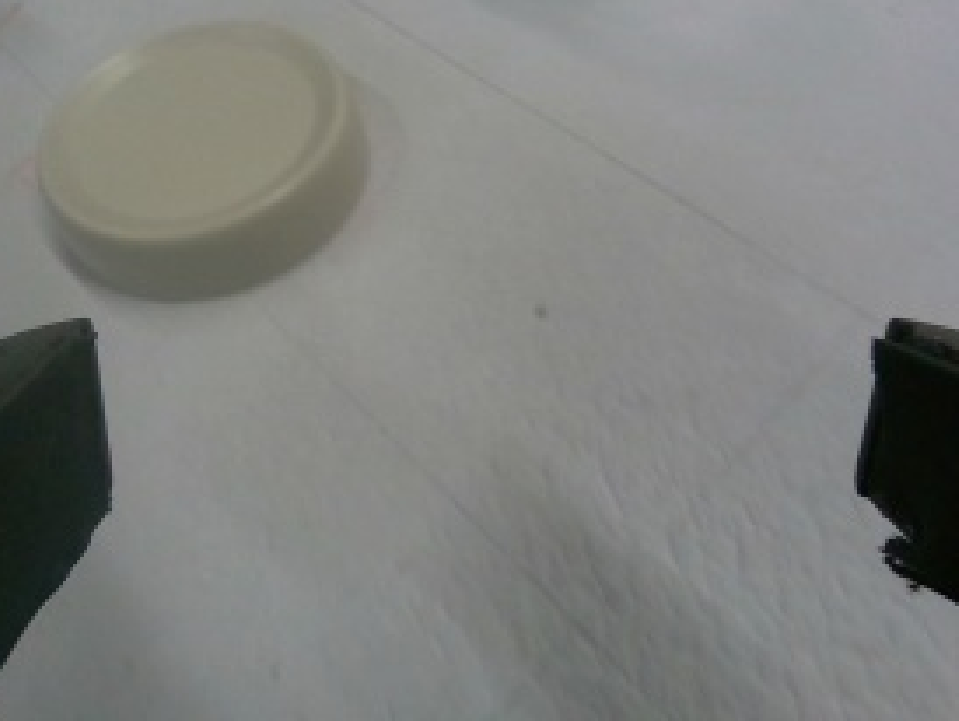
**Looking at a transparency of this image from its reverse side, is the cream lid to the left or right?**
right

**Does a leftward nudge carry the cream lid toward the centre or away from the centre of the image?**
away from the centre

